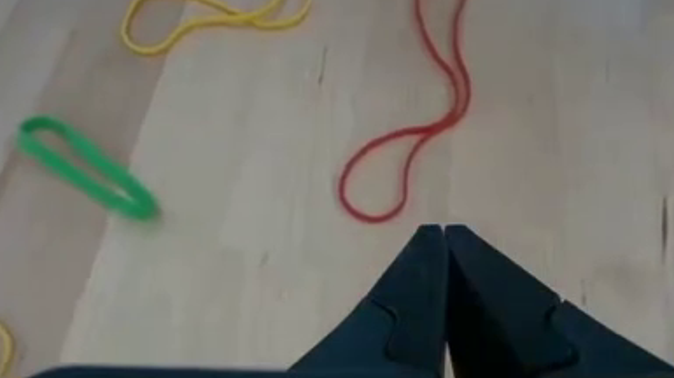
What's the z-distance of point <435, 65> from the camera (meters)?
It's about 0.272 meters away.
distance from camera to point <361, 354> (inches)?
That's 2.4 inches.
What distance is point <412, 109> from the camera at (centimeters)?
Estimated at 26.3 centimeters.
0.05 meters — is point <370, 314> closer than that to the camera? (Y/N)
N
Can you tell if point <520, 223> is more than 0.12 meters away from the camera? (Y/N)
Y
